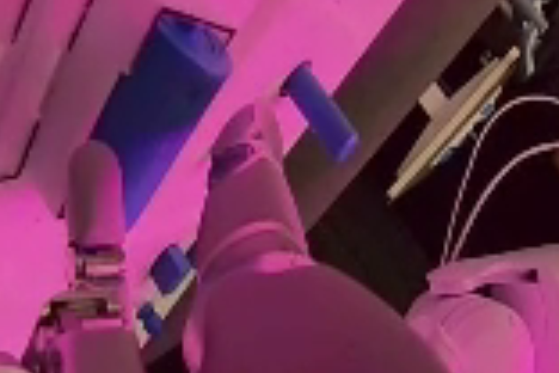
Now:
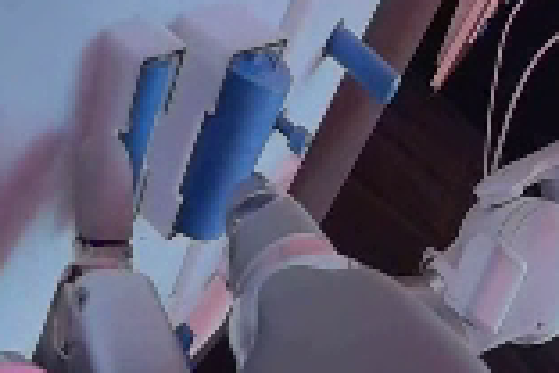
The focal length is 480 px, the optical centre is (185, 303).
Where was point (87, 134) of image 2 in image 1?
out of view
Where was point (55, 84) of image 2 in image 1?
out of view
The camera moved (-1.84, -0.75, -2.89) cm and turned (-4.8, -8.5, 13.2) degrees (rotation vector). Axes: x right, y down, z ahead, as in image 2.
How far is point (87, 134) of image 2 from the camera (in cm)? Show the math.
In image 1: out of view, so can't triangulate
Estimated depth: about 13.3 cm
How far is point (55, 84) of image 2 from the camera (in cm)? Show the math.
In image 1: out of view, so can't triangulate
Estimated depth: about 11.4 cm
